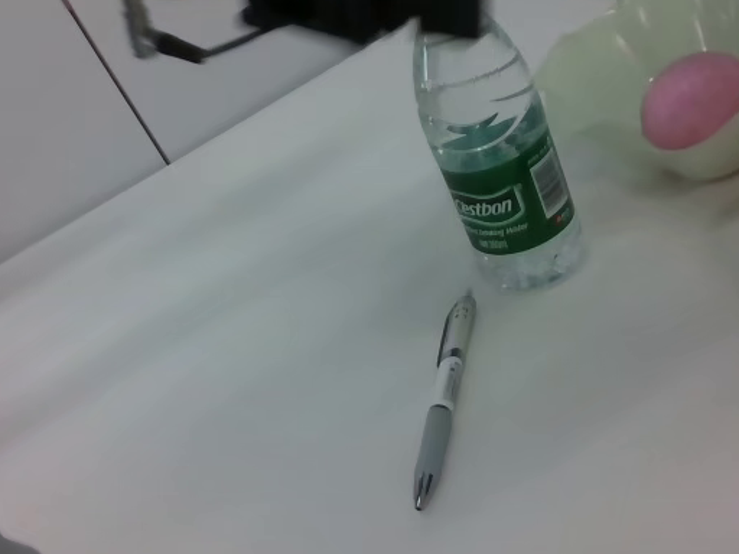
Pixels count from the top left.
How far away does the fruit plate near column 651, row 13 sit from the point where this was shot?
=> Roughly 59 centimetres
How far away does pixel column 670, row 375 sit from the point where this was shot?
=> Roughly 38 centimetres
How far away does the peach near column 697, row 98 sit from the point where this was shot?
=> Roughly 46 centimetres
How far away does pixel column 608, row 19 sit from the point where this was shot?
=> Roughly 59 centimetres
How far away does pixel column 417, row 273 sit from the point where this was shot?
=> Roughly 53 centimetres
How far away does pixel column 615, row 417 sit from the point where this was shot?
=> Roughly 38 centimetres
